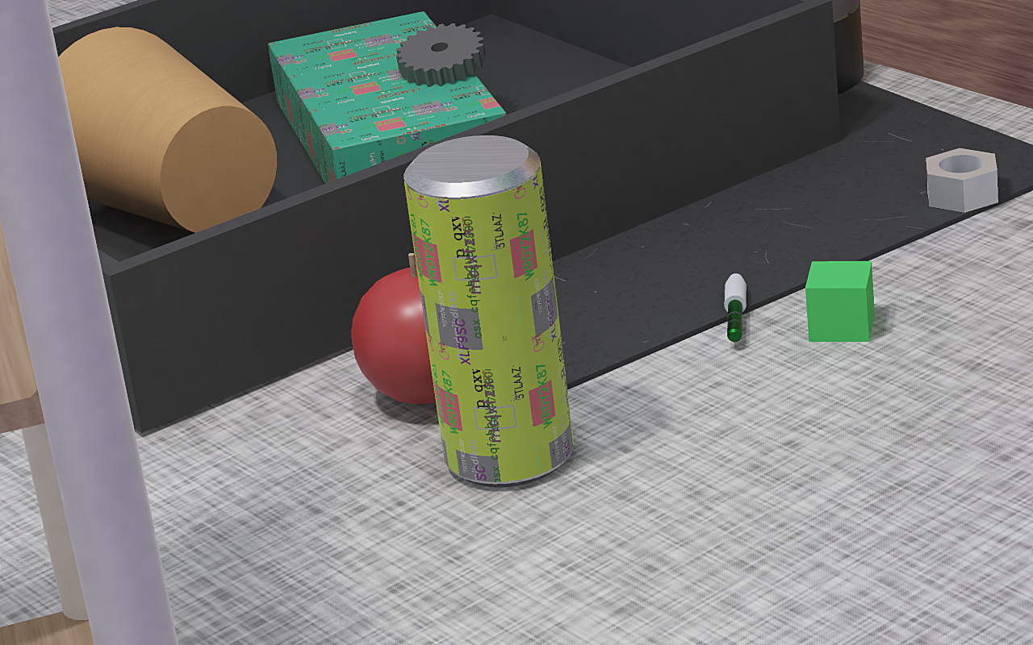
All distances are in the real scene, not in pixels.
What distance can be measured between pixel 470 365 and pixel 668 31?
41.3 centimetres

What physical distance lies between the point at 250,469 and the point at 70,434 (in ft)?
1.454

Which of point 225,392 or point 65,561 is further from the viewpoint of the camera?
point 225,392

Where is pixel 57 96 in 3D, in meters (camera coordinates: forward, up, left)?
(0.607, 0.053, 0.107)

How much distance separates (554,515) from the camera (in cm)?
102.2

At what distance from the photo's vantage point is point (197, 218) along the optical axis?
1.240 metres

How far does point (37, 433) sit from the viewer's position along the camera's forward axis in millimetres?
942

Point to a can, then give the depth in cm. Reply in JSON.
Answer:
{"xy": [490, 309], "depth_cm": 100.6}

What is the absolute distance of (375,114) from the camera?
1.307 m

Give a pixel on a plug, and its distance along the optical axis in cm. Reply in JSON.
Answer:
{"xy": [735, 305], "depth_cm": 114.2}

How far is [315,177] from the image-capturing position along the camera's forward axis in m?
1.334

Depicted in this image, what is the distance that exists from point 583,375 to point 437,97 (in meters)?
0.252

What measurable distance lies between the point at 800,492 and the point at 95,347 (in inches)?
17.46

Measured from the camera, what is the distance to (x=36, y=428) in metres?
0.941

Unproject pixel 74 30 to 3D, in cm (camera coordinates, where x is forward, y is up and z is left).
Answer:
(136.5, 15.3, 23.1)

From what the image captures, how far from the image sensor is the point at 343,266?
115.1 centimetres

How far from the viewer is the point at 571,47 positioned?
145.8 cm

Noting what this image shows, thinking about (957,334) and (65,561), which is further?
(957,334)

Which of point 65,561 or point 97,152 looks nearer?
point 65,561
